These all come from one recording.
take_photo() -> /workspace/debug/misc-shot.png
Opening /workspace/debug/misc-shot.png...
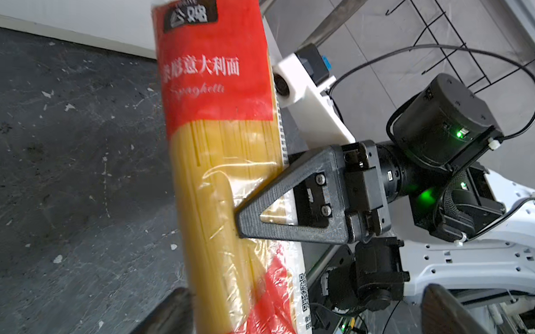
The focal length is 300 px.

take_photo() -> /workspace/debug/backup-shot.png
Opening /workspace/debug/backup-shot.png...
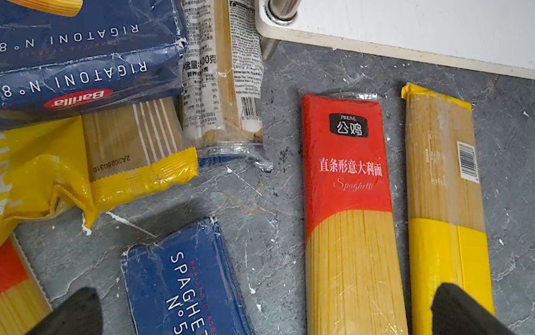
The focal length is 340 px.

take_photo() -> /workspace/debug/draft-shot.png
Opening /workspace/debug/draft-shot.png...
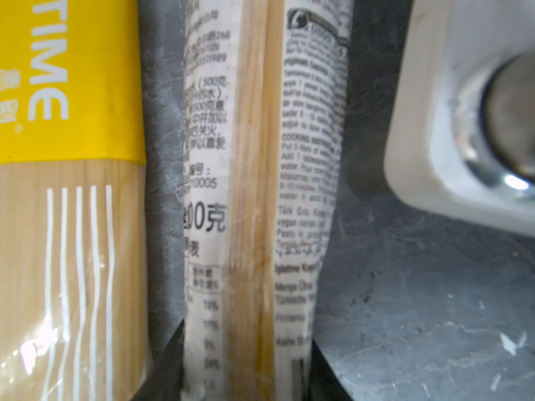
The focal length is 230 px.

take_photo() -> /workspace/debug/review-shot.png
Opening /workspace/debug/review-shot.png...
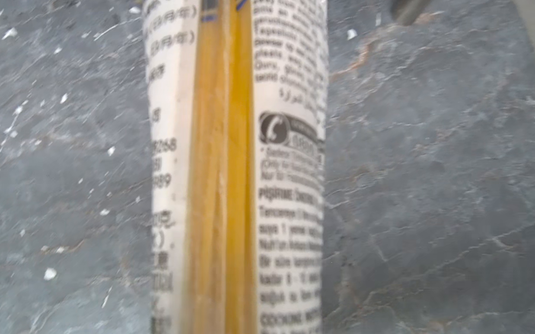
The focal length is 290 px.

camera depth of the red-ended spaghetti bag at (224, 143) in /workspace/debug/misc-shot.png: 18cm
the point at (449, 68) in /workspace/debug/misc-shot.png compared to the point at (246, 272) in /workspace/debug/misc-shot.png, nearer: the point at (246, 272) in /workspace/debug/misc-shot.png
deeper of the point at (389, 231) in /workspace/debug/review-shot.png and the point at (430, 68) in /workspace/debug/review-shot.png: the point at (430, 68) in /workspace/debug/review-shot.png
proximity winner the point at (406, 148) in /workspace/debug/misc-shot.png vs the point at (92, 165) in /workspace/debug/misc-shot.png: the point at (406, 148) in /workspace/debug/misc-shot.png
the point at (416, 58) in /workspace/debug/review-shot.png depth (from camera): 30cm
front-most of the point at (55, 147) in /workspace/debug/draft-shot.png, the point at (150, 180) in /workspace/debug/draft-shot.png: the point at (55, 147) in /workspace/debug/draft-shot.png
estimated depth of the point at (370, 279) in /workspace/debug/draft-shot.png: 11cm
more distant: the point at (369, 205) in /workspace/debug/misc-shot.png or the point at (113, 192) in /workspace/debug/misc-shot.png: the point at (113, 192) in /workspace/debug/misc-shot.png
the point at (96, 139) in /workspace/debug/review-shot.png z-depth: 23cm
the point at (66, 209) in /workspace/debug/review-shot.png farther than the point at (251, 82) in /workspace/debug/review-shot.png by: 14cm
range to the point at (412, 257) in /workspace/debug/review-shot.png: 25cm
